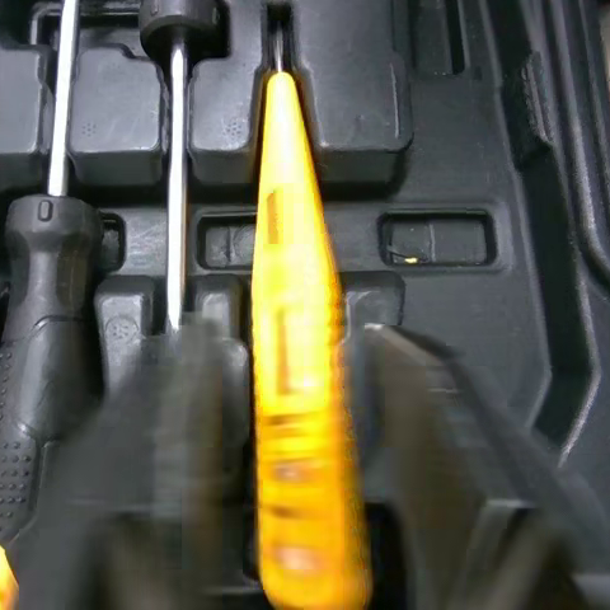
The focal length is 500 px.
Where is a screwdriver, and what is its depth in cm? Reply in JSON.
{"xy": [311, 547], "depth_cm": 8.0}
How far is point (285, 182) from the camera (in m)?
0.095
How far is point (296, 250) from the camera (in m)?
0.090
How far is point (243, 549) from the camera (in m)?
0.088
